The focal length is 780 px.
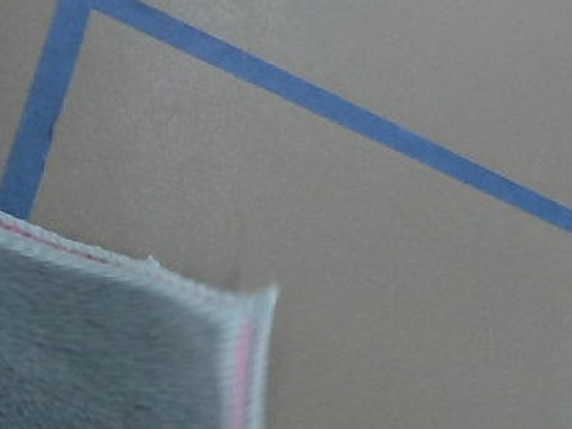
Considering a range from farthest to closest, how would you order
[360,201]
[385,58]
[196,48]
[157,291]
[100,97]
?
[385,58] → [360,201] → [196,48] → [100,97] → [157,291]

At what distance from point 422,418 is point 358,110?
0.110 metres

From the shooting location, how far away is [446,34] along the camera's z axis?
0.322m

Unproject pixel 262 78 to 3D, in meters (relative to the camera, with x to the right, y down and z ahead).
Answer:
(-0.008, -0.046, 0.267)

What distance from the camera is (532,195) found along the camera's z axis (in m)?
0.325

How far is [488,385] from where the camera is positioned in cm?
28.7

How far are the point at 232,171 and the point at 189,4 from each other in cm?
5.7

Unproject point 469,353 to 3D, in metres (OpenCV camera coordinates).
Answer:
(0.066, 0.050, 0.286)

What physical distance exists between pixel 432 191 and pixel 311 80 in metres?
0.062

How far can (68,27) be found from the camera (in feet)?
0.764

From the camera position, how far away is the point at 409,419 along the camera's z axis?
10.39 inches

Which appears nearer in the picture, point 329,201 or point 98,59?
point 98,59

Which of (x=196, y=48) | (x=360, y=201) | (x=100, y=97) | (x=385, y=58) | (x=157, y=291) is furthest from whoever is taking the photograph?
(x=385, y=58)

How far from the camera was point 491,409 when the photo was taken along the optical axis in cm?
28.5

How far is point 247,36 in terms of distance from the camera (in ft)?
0.880

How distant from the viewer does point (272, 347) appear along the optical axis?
9.51 inches

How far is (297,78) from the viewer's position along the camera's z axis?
0.902 ft

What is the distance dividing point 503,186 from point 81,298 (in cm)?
18.7

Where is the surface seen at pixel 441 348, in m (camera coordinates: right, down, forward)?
(0.055, 0.048, 0.279)

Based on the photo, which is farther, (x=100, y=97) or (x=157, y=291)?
(x=100, y=97)

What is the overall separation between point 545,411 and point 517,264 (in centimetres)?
5.6

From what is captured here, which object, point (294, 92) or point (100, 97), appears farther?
point (294, 92)

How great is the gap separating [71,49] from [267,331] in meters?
0.103
